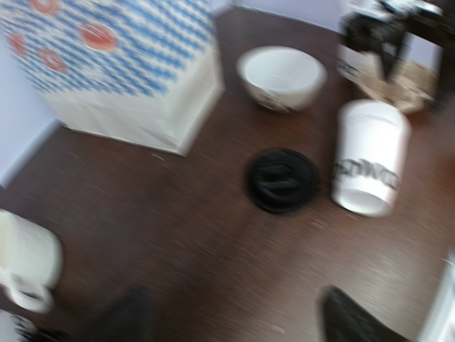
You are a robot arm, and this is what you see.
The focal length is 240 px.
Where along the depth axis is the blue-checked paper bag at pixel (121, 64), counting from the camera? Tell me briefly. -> 21.2 centimeters or so.
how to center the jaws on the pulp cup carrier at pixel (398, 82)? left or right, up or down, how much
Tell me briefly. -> 27.1 centimeters to the right and 10.3 centimeters up should do it.
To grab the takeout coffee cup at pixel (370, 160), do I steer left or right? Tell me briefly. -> right
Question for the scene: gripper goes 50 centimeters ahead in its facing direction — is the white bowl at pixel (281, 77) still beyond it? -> No.
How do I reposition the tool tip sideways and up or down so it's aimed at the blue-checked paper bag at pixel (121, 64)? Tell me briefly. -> Translate 12.1 centimeters to the left and 10.7 centimeters up.
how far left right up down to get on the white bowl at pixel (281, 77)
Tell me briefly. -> The offset is 7.2 centimeters to the right and 8.7 centimeters up.
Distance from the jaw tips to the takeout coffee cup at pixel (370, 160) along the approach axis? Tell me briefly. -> Around 14.1 centimeters to go.
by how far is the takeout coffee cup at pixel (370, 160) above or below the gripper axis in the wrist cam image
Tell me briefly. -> Shift 1.4 centimeters up to line up.
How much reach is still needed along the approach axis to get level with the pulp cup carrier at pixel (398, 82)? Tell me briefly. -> About 29.1 centimeters.
